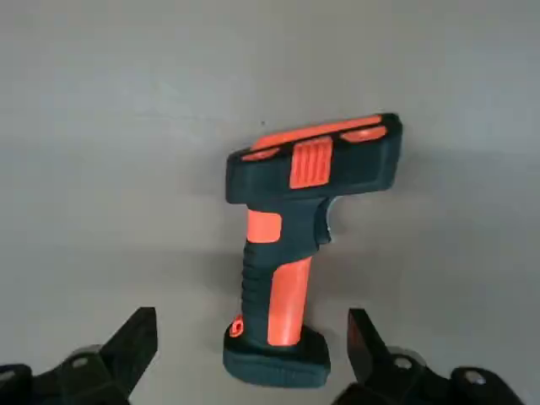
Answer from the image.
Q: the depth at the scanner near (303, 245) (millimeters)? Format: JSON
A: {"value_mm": 205}
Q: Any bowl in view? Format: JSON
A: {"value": false}
